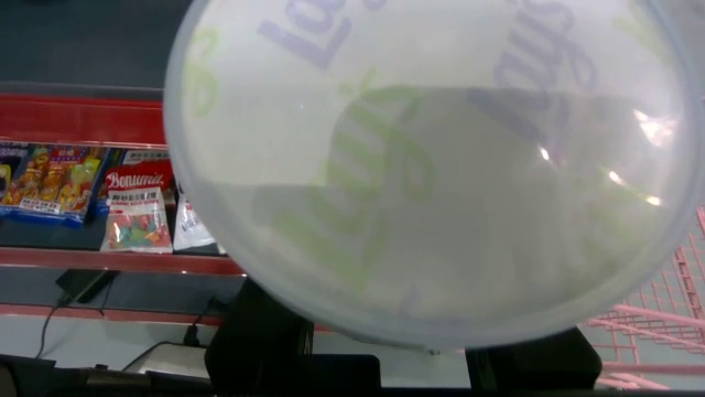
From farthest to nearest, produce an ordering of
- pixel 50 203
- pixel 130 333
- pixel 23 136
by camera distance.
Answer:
pixel 130 333 > pixel 50 203 > pixel 23 136

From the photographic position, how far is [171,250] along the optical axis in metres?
0.656

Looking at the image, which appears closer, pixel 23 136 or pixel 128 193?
pixel 23 136

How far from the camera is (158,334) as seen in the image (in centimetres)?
104.1

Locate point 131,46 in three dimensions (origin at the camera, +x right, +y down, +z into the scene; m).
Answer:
(-0.179, -0.126, 0.293)

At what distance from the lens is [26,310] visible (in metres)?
0.989

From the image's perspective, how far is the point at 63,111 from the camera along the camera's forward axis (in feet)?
0.891

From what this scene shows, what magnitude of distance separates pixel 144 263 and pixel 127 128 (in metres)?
0.469

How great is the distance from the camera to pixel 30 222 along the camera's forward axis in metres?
0.668

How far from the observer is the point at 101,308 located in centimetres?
101.6

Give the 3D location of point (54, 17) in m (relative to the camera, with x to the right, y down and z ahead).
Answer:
(-0.257, -0.159, 0.310)

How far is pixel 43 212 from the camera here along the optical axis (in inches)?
25.64

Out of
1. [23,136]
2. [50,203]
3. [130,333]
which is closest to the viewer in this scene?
[23,136]

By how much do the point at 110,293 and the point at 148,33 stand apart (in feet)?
3.197

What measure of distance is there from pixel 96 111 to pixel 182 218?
416 mm

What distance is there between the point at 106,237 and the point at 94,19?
0.472 m

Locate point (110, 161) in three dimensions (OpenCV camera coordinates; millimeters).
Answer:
(-469, -76, 700)

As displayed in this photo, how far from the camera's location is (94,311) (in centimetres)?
102.0

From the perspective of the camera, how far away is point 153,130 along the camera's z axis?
27.8 cm

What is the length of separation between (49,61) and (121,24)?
63mm

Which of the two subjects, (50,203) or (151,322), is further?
(151,322)

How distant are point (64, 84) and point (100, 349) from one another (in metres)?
1.033

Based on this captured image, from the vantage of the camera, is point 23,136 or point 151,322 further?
point 151,322
